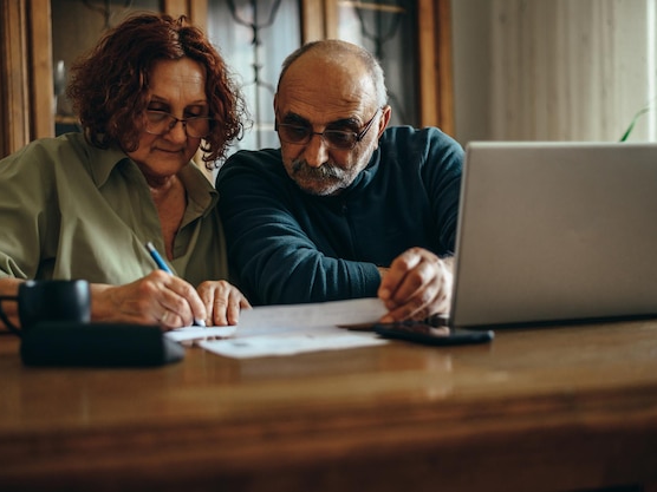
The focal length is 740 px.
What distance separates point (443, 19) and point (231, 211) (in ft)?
6.74

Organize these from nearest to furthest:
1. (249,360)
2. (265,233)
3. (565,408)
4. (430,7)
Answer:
(565,408) < (249,360) < (265,233) < (430,7)

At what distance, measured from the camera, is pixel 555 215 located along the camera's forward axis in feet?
3.40

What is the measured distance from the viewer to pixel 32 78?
100 inches

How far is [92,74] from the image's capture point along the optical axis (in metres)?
1.70

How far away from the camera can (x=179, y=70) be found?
1676 millimetres

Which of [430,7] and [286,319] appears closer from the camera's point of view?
[286,319]

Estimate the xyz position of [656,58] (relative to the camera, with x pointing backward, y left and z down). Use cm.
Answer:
(-277, -122, -70)

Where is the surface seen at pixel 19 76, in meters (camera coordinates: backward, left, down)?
(-2.51, 1.05, -0.58)

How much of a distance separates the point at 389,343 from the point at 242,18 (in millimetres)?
2376

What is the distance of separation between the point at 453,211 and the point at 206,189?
0.58 m

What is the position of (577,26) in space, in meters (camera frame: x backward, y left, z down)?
(-3.13, -1.04, -0.92)

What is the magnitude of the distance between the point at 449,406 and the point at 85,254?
42.1 inches

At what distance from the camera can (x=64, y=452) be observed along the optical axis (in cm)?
50

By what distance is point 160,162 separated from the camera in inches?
65.7

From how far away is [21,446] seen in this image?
19.7 inches

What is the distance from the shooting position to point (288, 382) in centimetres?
67

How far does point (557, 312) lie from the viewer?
111 centimetres

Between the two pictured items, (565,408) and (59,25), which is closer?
(565,408)

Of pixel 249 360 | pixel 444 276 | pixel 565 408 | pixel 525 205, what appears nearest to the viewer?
pixel 565 408

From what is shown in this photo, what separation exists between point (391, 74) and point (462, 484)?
2924mm

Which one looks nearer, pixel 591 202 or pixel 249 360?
pixel 249 360

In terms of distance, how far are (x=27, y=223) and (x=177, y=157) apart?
385 mm
